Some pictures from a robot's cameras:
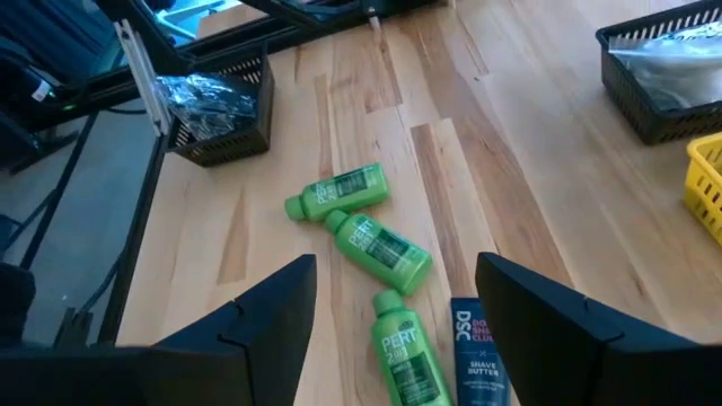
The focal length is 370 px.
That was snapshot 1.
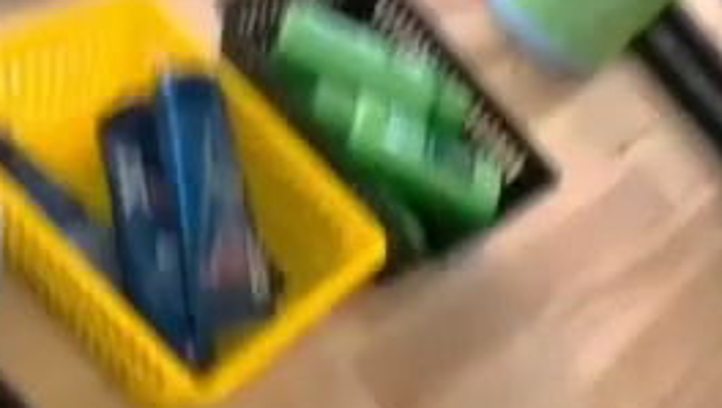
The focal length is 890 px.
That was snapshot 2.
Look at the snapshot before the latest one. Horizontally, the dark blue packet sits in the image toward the right.
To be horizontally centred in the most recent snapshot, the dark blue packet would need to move right.
